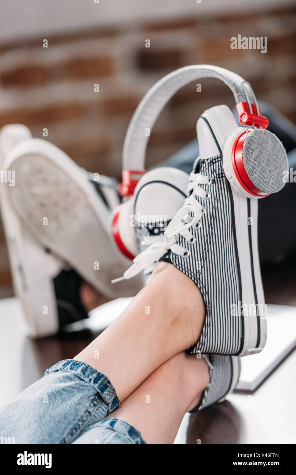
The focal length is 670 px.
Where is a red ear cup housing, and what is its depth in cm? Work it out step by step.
Location: (259, 162)
Opposite edges: (252, 129), (266, 195)
Apparent size = √((266 - 252)² + (195 - 129)²) = 67 px
Actual size ≈ 7.1 cm
Distance from the camera = focal length × actual size / apparent size = 670 × 7.1 / 67 = 71.0 cm
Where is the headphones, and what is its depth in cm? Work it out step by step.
Location: (238, 150)
Opposite edges: (123, 173), (267, 121)
Apparent size = √((267 - 123)² + (173 - 121)²) = 153 px
Actual size ≈ 16.5 cm
Distance from the camera = focal length × actual size / apparent size = 670 × 16.5 / 153 = 72.3 cm
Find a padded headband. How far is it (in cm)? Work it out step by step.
Location: (158, 104)
Opposite edges: (123, 151), (239, 76)
Apparent size = √((239 - 123)² + (151 - 76)²) = 138 px
Actual size ≈ 17.8 cm
Distance from the camera = focal length × actual size / apparent size = 670 × 17.8 / 138 = 86.4 cm
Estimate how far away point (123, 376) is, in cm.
64.9
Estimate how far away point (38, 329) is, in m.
1.04
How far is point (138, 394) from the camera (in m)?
0.66
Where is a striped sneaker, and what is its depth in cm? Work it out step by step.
Location: (216, 248)
Opposite edges: (203, 113), (230, 353)
Apparent size = √((230 - 203)² + (353 - 113)²) = 242 px
Actual size ≈ 26.4 cm
Distance from the camera = focal length × actual size / apparent size = 670 × 26.4 / 242 = 73.1 cm
